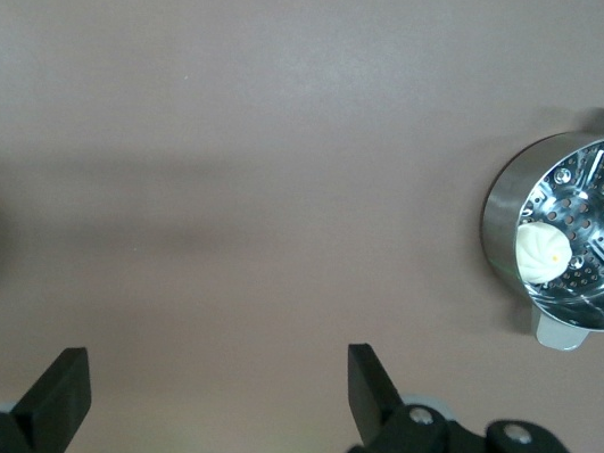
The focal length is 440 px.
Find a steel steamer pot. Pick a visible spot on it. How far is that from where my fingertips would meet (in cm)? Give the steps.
Where the fingertips would meet: pixel (220, 351), depth ~ 16.4 cm
Steel steamer pot: pixel (518, 195), depth ~ 52.2 cm
Ahead = object depth - fingertip depth = 52.2 - 16.4 = 35.8 cm
Right of the fingertips ~ 33.2 cm
Down from the fingertips ~ -5.4 cm
Distance = sqrt(ahead**2 + right**2 + down**2) = sqrt(35.8**2 + 33.2**2 + (-5.4)**2) = 49.1 cm
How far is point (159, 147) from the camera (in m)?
0.576
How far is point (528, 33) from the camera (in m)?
0.534
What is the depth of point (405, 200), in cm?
57.9
